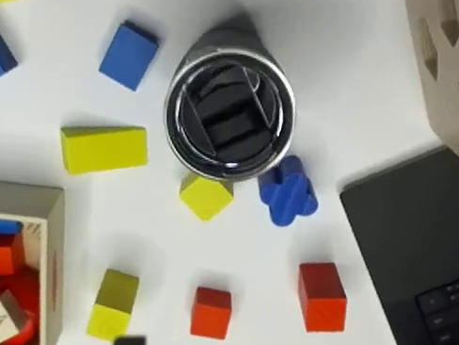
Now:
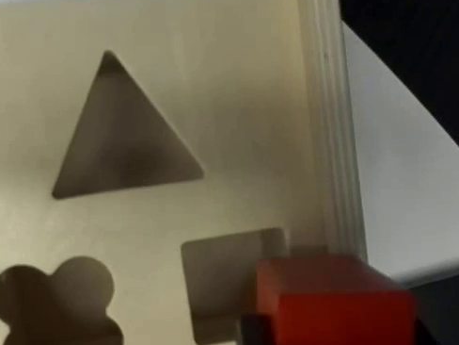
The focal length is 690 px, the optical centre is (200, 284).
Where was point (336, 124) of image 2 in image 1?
out of view
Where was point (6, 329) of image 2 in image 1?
out of view
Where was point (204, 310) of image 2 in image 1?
out of view
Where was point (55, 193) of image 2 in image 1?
out of view
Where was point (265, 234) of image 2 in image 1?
out of view
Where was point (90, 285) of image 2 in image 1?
out of view
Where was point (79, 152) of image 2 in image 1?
out of view
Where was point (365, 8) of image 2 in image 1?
out of view
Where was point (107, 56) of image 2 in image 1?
out of view
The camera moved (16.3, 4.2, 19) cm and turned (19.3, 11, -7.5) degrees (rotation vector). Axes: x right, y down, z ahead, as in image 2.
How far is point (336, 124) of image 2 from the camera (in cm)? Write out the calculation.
Same point in image 1: out of view, so can't triangulate
Estimated depth ≈ 21.1 cm
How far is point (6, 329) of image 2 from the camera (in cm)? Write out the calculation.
Same point in image 1: out of view, so can't triangulate
Estimated depth ≈ 21.6 cm
